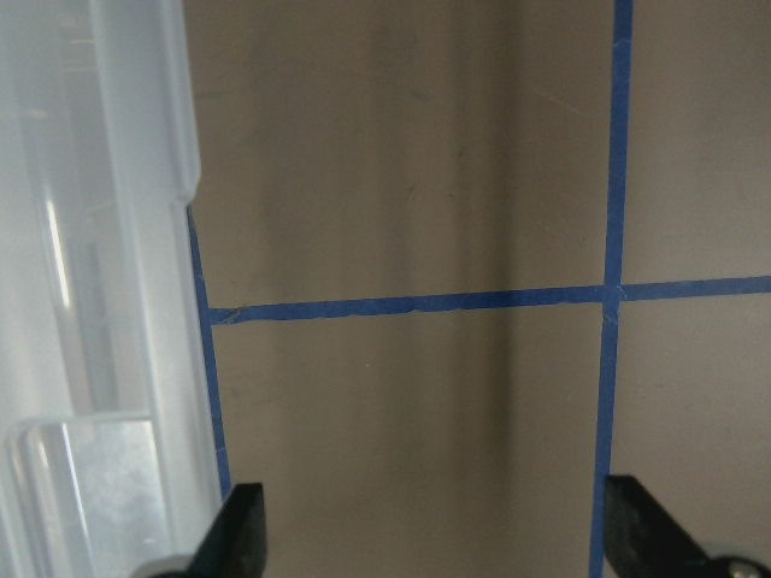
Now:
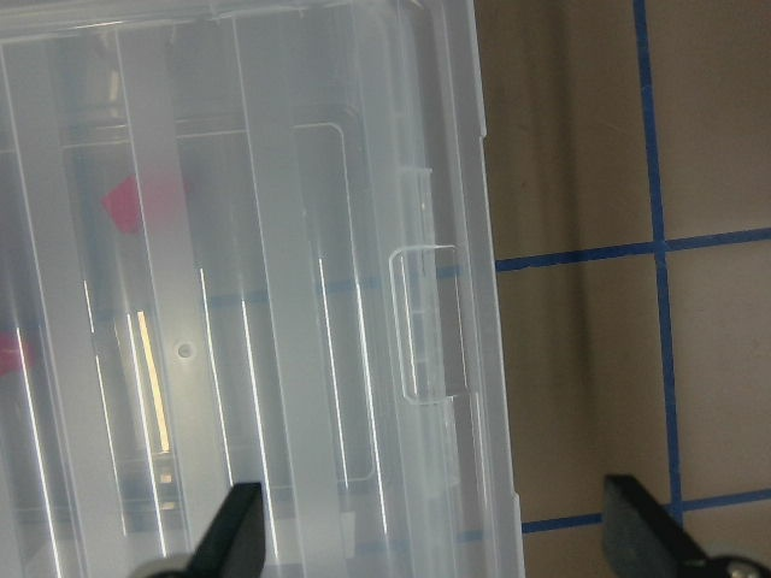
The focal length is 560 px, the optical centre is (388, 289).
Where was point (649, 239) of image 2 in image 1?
[599, 281]
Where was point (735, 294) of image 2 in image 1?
[710, 365]
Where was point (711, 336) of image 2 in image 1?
[668, 420]
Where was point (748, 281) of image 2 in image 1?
[732, 348]
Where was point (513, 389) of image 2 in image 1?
[385, 475]
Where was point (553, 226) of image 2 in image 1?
[458, 255]
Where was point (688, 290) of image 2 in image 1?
[645, 357]
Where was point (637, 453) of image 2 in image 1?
[549, 561]
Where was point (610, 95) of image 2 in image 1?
[563, 56]
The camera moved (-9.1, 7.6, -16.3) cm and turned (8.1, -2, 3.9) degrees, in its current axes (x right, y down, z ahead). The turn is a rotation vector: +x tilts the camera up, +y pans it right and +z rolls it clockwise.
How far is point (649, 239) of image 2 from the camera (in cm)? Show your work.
Match in image 1: (599, 281)
Lens distortion: small
Corrected for the turn = (599, 281) rotated by (-8.1, 2, -3.9) degrees = (625, 346)
Disparity in y = 346 - 239 = 107 px
Pixels from centre = 346 - 289 = 57 px
Depth = (focal length * move down - pixels from centre * move ahead) / disparity = (560 * 7.6 - 57 * (-16.3)) / 107 = (4256 - (-929.1)) / 107 = 5185.1 / 107 = 48.5 cm
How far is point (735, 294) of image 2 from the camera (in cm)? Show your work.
Match in image 1: (710, 365)
Lens distortion: small
Corrected for the turn = (710, 365) rotated by (-8.1, 2, -3.9) degrees = (753, 426)
Disparity in y = 426 - 294 = 132 px
Pixels from centre = 426 - 289 = 137 px
Depth = (focal length * move down - pixels from centre * move ahead) / disparity = (560 * 7.6 - 137 * (-16.3)) / 132 = (4256 - (-2233.1)) / 132 = 6489.1 / 132 = 49.2 cm
